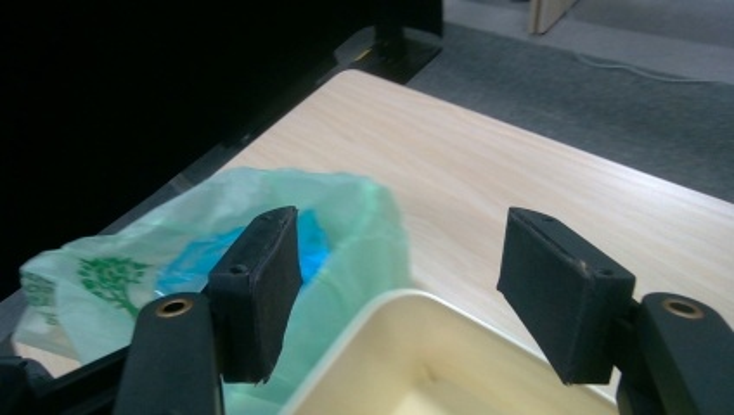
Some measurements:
extra camera distance the spot at column 281, row 114 compared to the spot at column 132, row 194:
0.309 meters.
depth to the spot at column 518, row 113:
1.301 meters.
the spot at column 281, row 114 to the spot at column 392, row 66 dist:
0.508 meters.
distance camera to the spot at column 331, row 128:
0.493 meters.
the spot at column 392, row 66 camera depth:
1.571 meters.
